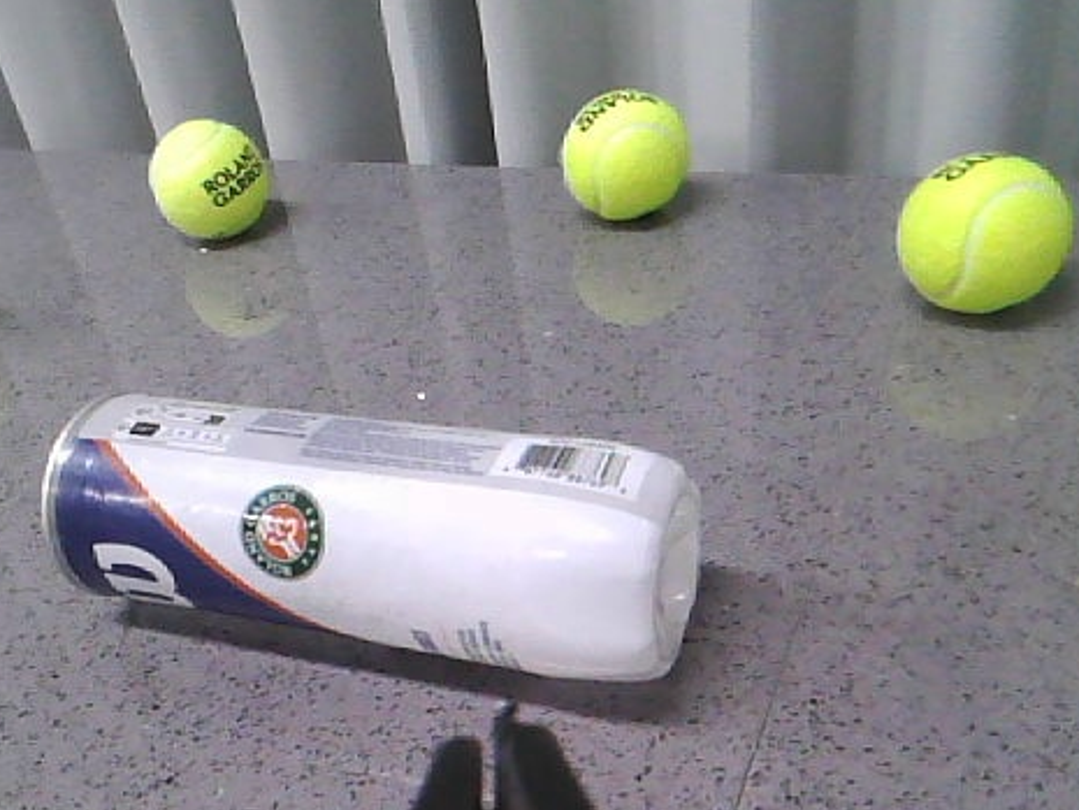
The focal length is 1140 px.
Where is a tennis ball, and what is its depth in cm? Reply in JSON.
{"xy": [985, 228], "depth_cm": 45.9}
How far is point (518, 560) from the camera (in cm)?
31.1
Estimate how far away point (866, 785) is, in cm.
31.2
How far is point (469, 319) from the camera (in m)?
0.563
